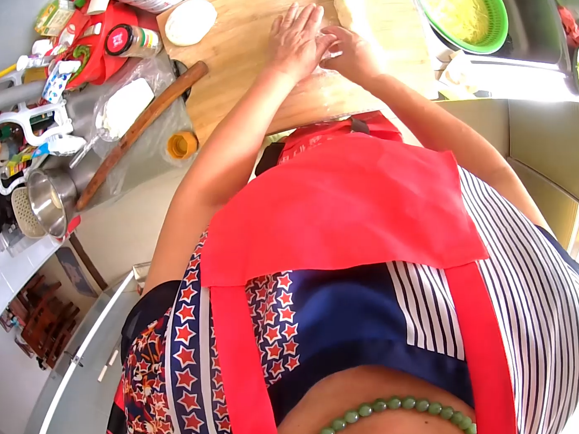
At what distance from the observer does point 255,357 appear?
126 mm

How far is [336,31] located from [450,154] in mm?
276

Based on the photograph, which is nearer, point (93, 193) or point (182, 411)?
point (182, 411)

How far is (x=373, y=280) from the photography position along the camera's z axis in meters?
0.149

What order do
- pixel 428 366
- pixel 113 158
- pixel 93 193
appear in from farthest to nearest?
pixel 93 193 > pixel 113 158 > pixel 428 366

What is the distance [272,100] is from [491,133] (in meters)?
1.523

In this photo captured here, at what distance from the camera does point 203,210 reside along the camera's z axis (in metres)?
0.266

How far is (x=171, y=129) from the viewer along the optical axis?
0.496m

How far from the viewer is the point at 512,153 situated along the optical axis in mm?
1084

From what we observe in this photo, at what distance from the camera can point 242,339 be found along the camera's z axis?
134 mm

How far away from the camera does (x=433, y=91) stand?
408mm

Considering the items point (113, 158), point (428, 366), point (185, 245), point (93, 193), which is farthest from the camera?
point (93, 193)

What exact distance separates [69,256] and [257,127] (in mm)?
2956

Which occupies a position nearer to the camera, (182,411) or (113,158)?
(182,411)

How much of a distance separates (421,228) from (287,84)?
28.9 centimetres

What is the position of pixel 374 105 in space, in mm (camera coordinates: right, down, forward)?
(164, -221, 453)

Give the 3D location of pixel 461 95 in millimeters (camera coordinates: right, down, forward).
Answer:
(367, -268, 418)

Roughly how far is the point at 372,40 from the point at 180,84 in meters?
0.357

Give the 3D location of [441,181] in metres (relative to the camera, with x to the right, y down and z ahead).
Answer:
(0.123, -0.030, 0.181)

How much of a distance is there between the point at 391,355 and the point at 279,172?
0.573 feet

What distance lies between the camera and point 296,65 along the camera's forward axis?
1.098ft

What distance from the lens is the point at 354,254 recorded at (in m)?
0.151

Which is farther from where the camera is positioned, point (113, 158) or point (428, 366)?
point (113, 158)
